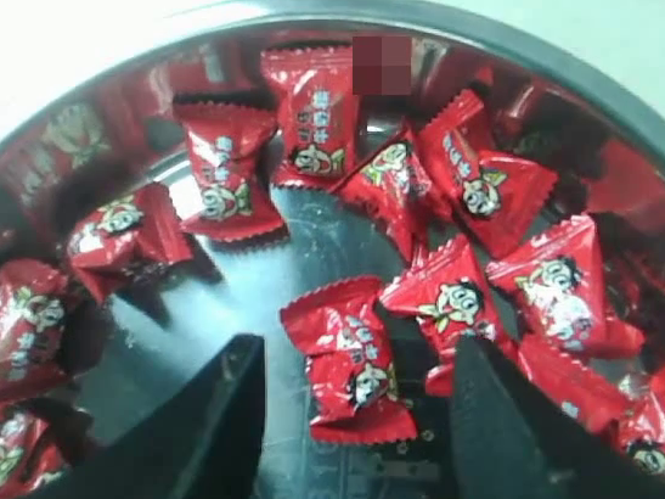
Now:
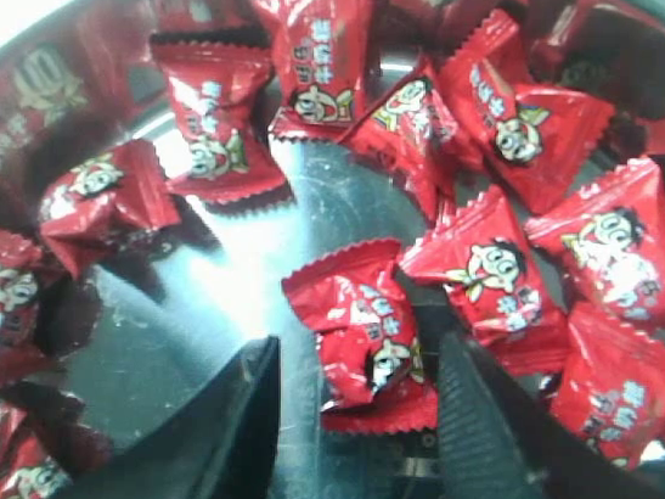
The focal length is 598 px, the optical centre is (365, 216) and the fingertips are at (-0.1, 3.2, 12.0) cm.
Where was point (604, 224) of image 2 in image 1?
[549, 269]
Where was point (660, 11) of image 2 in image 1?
[591, 98]
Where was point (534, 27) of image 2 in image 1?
[497, 102]
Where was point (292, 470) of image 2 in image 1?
[280, 478]
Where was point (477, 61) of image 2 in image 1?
[449, 129]
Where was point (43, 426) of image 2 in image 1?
[61, 436]
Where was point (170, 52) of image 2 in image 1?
[190, 111]
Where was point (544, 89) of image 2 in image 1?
[502, 156]
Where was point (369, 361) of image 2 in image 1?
[352, 381]
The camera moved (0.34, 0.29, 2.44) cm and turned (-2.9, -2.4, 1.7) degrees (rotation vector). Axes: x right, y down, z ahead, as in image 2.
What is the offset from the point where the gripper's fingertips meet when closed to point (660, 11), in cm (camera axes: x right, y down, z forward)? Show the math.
In image 1: (591, 98)
Lens distortion: small
Corrected for the turn = (591, 98) rotated by (2.9, 2.4, -1.7) degrees = (619, 57)
Shift in y = 57 − 11 = 46 px
Pixels from centre = 57 − 216 = -159 px
Depth = (focal length × move down − pixels from centre × move ahead) ÷ shift = (598 × 0.29 − (-159) × 2.44) ÷ 46 = (173.42 − (-387.96)) ÷ 46 = 561.38 ÷ 46 = 12.2 cm
Right of the camera = (x − centre x) × depth ÷ focal length = (660 − 365) × 12.2 ÷ 598 = 6.0 cm
Down from the camera = (y − centre y) × depth ÷ focal length = (11 − 216) × 12.2 ÷ 598 = -4.2 cm
From the fingertips = (right, down, depth) − fingertips = (6.0, -4.2, 12.2) − (-0.1, 3.2, 12.0) = (6.1, -7.4, 0.2) cm
Between the fingers? no
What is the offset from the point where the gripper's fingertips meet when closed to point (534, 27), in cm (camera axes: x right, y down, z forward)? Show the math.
In image 1: (497, 102)
Lens distortion: small
Corrected for the turn = (497, 102) rotated by (2.9, 2.4, -1.7) degrees = (521, 65)
Shift in y = 65 − 27 = 38 px
Pixels from centre = 65 − 216 = -151 px
Depth = (focal length × move down − pixels from centre × move ahead) ÷ shift = (598 × 0.29 − (-151) × 2.44) ÷ 38 = (173.42 − (-368.44)) ÷ 38 = 541.86 ÷ 38 = 14.3 cm
Right of the camera = (x − centre x) × depth ÷ focal length = (534 − 365) × 14.3 ÷ 598 = 4.0 cm
Down from the camera = (y − centre y) × depth ÷ focal length = (27 − 216) × 14.3 ÷ 598 = -4.5 cm
From the fingertips = (right, down, depth) − fingertips = (4.0, -4.5, 14.3) − (-0.1, 3.2, 12.0) = (4.1, -7.7, 2.3) cm
Between the fingers? no
